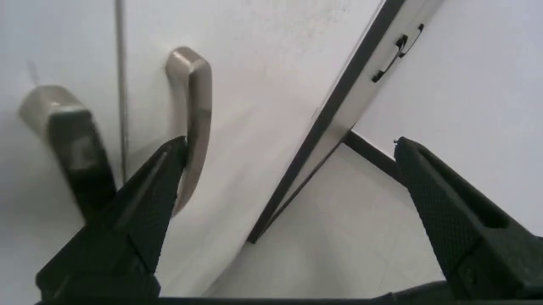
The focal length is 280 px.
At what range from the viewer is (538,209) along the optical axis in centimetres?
96.4
